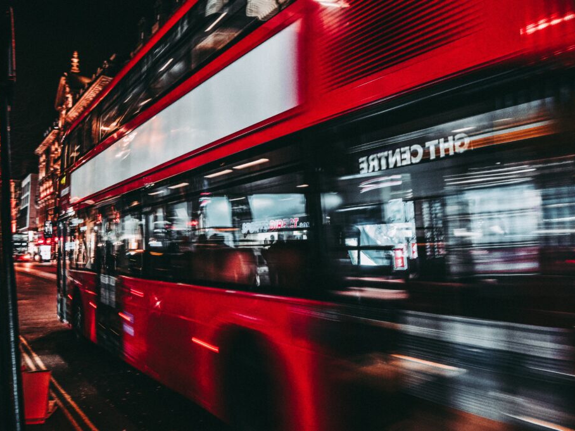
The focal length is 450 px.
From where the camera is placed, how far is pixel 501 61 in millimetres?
1951

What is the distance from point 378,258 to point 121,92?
5.18 m

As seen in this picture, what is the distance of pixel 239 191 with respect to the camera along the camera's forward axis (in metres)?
3.71

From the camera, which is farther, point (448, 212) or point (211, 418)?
point (211, 418)

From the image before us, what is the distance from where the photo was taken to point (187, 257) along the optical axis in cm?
453

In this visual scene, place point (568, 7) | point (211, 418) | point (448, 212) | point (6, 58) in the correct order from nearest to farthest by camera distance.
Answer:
point (568, 7), point (448, 212), point (6, 58), point (211, 418)

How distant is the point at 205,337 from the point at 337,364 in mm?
1799

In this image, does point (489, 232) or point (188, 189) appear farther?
point (188, 189)

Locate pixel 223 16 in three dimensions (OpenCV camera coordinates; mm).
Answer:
(-583, -1813, 4069)

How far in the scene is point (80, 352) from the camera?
26.2ft

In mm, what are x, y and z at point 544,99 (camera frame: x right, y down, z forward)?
(1069, -481, 1821)

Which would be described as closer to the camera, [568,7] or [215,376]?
[568,7]

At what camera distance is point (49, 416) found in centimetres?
490

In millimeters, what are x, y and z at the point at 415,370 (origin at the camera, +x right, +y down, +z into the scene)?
(656, 793, 2259)

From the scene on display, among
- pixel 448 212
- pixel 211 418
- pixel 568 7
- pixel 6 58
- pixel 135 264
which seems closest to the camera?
pixel 568 7

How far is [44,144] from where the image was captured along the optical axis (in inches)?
2559

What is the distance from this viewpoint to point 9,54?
2.78m

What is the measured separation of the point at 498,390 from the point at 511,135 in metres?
1.10

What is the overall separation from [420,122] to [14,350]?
250cm

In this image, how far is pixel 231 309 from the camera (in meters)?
3.82

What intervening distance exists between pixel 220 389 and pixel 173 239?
1.63 meters

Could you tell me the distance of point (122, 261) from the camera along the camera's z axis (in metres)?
6.16

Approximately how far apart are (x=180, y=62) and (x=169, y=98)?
41cm
